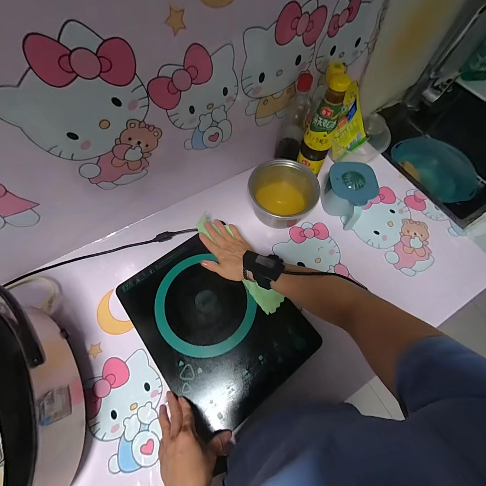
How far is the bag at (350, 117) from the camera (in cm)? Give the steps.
Edge pixels: (356, 81), (333, 161)
Real size ≈ 22.7 cm
Size in the image = √((356 - 333)² + (161 - 81)²) = 83 px
Focal length ≈ 230 px
Distance from the camera = focal length × real size / size in the image = 230 × 22.7 / 83 = 62.9 cm
